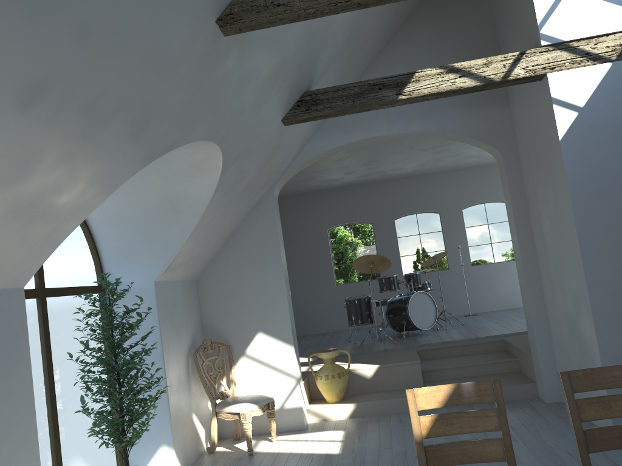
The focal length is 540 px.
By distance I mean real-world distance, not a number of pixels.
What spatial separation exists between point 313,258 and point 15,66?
9351 millimetres

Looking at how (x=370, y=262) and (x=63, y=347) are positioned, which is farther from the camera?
(x=370, y=262)

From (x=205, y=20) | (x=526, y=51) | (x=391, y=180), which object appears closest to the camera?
(x=205, y=20)

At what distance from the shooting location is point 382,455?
4746 millimetres

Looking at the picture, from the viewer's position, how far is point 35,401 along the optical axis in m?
3.95

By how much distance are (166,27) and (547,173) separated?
3781 mm

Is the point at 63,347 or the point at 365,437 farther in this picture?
the point at 365,437

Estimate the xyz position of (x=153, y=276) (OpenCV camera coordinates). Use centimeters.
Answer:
(-148, 41, 507)

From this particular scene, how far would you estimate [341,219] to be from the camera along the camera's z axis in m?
11.2

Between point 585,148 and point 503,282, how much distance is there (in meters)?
6.60

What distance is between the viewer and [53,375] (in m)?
4.17

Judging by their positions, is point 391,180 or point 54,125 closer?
point 54,125

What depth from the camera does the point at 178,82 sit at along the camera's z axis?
3091 millimetres

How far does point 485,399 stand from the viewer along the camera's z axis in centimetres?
265

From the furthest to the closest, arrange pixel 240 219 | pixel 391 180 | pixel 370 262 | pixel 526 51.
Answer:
pixel 391 180, pixel 370 262, pixel 240 219, pixel 526 51

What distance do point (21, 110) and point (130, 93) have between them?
2.11 feet

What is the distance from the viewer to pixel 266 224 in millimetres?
6167

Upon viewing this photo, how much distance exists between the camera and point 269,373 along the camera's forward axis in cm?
604

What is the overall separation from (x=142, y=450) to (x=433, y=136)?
4447 millimetres

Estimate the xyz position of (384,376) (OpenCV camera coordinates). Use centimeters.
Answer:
(89, 175, 658)

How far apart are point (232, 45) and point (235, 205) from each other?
7.87 ft

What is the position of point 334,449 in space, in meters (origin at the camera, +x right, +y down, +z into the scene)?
(0.22, 2.06, 5.10)

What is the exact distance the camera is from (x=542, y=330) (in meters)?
5.70
